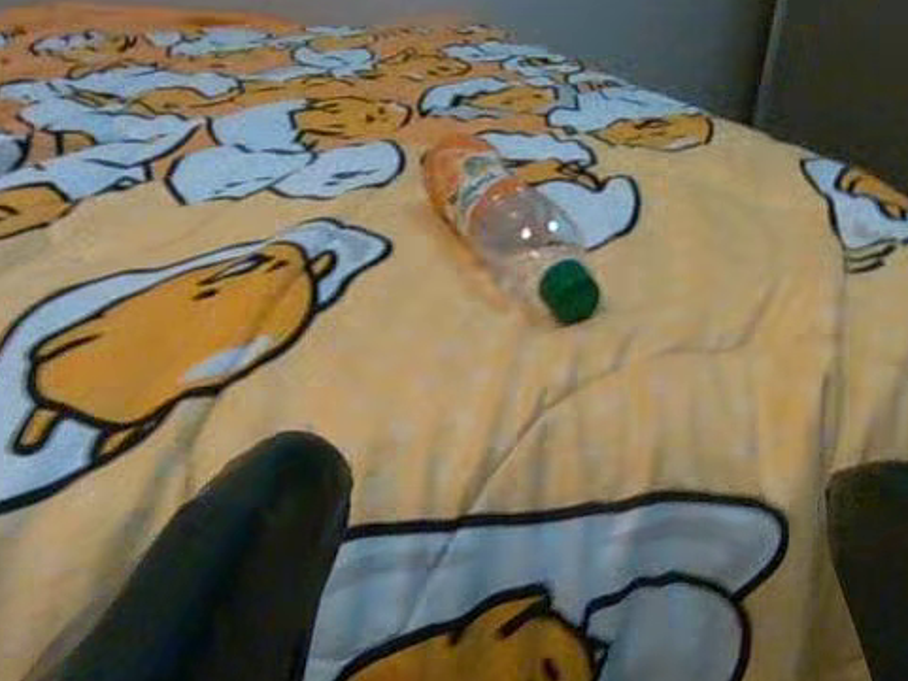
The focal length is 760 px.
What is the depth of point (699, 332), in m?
0.388
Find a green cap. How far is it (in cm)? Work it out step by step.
Position in the image: (567, 293)
Edge pixels: (548, 306), (592, 277)
Size in the image = √((592 - 548)² + (306 - 277)²) = 53 px
Real size ≈ 2.7 cm
Depth = focal length × real size / size in the image = 760 × 2.7 / 53 = 38.7 cm
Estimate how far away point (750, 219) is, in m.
0.490
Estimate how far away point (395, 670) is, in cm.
29.3
